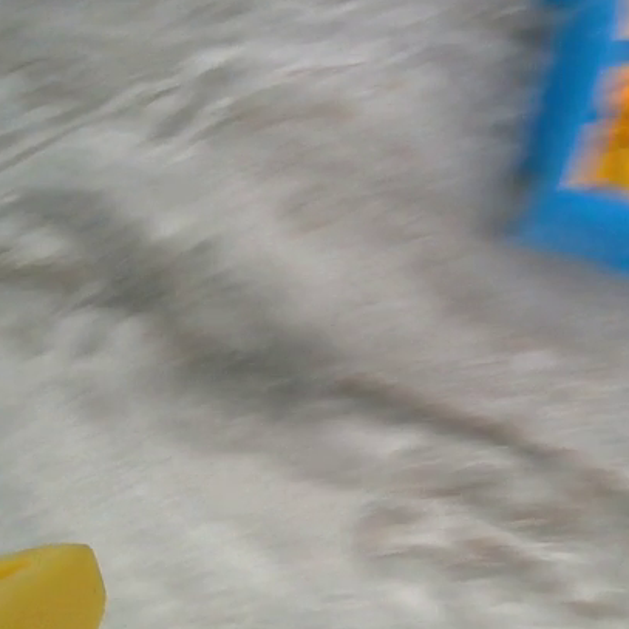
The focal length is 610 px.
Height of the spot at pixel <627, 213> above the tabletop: 56 mm
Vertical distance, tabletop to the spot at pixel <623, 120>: 24 mm
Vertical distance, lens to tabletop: 243 mm
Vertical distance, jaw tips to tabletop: 145 mm
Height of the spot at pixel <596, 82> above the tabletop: 91 mm
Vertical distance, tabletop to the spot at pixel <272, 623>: 0 mm
